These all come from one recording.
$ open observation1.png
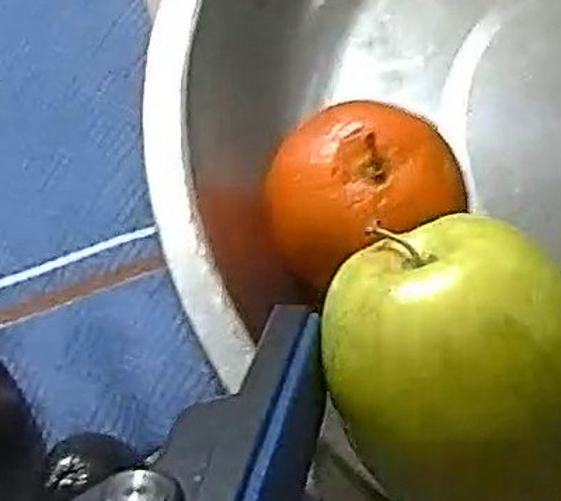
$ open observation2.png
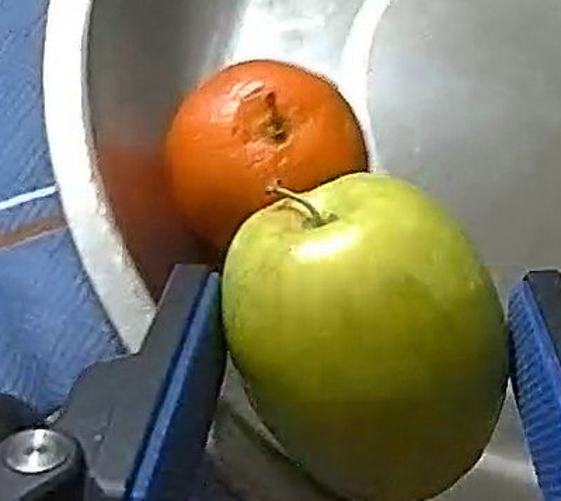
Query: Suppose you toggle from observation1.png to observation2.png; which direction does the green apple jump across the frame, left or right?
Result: left
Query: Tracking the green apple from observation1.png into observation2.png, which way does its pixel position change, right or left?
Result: left
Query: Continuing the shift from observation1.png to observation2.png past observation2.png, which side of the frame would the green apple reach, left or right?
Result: left
